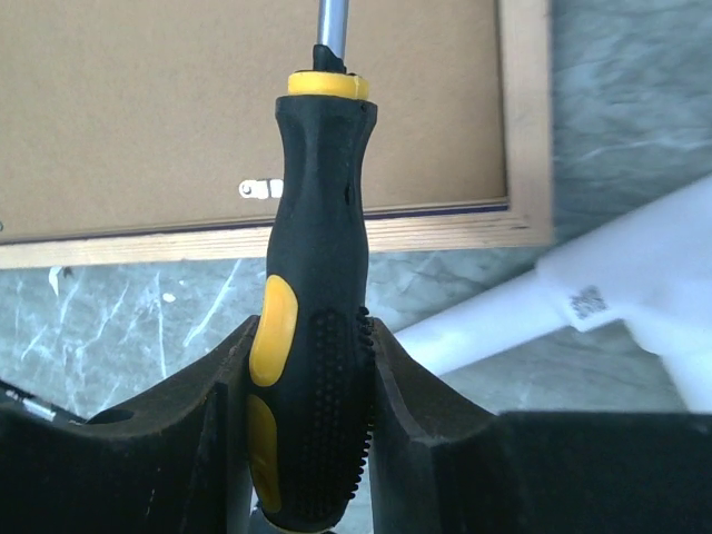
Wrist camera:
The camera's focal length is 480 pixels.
Input: distance from camera to the spot at <107, 40> in centimeters?
Output: In camera coordinates, the spot at <107, 40> has a depth of 21.4 centimetres.
Input: Can you tell if the spot at <11, 81> is closer to the camera than the spot at <676, 244>? Reply YES or NO.
Output: NO
Input: Let me know the depth of the spot at <520, 294>. (Unit: centimeters)
Output: The camera sees the spot at <520, 294> at a depth of 19.4 centimetres.
Input: Compute the depth of the spot at <327, 40> in camera coordinates. (Unit: centimeters)
Output: Seen from the camera, the spot at <327, 40> lies at a depth of 10.0 centimetres.
